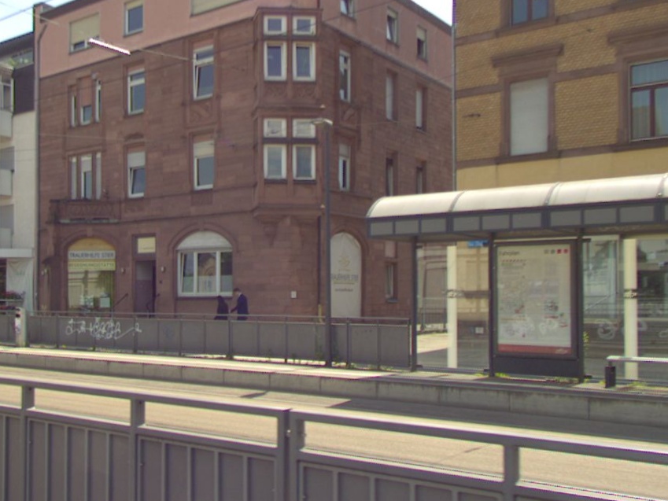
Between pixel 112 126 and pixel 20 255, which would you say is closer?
pixel 112 126

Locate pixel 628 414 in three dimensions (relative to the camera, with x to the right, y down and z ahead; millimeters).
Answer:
(3591, 2003, 10723)

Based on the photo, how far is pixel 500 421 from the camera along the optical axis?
1114 centimetres

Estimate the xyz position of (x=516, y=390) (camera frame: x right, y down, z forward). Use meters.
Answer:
(2.58, 1.99, 12.13)

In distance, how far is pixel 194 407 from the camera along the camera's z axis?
12033mm

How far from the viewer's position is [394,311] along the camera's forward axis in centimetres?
3459

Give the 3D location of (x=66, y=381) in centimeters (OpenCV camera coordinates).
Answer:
(-551, 265, 1553)

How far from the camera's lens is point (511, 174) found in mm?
24005

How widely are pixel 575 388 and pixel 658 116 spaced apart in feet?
39.9

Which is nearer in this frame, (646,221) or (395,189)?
(646,221)

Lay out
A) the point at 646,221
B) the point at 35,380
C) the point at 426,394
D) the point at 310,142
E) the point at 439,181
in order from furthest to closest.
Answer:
the point at 439,181
the point at 310,142
the point at 35,380
the point at 426,394
the point at 646,221

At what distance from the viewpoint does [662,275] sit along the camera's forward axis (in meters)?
26.6

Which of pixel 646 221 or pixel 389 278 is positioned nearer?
pixel 646 221

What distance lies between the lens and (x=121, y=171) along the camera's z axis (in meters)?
32.0

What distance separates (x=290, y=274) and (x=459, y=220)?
50.9 feet

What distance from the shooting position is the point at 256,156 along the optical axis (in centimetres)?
2842

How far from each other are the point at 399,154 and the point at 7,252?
1858 cm

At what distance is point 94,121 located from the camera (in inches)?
1300

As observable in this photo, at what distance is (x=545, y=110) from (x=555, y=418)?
14315 mm

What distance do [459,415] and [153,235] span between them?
21.4 m

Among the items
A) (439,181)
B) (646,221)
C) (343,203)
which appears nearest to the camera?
(646,221)

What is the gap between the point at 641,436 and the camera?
10.2 meters

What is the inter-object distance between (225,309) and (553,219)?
15194 mm
